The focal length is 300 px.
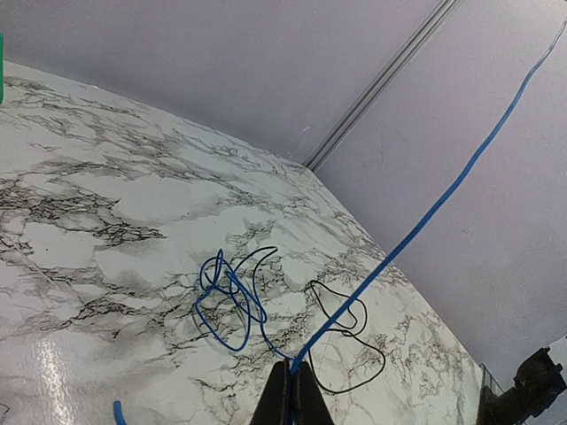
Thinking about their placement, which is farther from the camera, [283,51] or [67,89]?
[283,51]

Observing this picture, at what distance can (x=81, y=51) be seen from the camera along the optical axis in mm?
345

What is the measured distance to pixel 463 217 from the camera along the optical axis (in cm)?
62.8

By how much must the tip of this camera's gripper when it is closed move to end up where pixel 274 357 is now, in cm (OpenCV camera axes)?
(-1.3, 5.9, 13.3)

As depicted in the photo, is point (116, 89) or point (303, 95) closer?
point (116, 89)

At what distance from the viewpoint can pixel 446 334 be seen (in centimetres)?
53.3

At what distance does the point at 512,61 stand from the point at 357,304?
0.742 meters

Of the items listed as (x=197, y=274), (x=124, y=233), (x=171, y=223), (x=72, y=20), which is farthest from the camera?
(x=72, y=20)

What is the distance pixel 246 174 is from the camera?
0.497 meters

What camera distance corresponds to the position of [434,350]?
433 millimetres

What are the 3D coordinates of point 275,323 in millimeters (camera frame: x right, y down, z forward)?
(-12, 95, 261)

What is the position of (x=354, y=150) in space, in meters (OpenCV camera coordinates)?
(0.188, -0.193, 0.825)

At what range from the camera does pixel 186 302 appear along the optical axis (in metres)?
0.213

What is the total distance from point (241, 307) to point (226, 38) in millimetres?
475

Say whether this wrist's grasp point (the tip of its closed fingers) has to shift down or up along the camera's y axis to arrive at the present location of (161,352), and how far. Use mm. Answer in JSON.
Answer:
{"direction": "down", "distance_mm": 33}

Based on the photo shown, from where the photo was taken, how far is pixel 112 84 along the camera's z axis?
41.7 centimetres

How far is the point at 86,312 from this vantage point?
149 millimetres

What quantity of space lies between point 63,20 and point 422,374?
0.732 m

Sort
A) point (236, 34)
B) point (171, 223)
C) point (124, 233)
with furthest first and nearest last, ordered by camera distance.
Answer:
1. point (236, 34)
2. point (171, 223)
3. point (124, 233)

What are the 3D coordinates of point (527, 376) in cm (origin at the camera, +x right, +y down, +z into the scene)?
(37.6, 24.9, 32.1)

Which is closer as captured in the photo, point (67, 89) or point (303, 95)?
point (67, 89)

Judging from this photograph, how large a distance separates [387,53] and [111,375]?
89.1cm

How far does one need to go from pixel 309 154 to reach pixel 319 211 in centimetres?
31.6

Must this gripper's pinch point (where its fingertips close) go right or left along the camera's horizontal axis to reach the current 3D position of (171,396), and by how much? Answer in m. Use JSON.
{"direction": "left", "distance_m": 0.071}

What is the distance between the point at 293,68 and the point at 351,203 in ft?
1.278

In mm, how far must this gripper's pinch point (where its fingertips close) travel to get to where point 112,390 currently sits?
110

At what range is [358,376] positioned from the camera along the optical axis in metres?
0.268
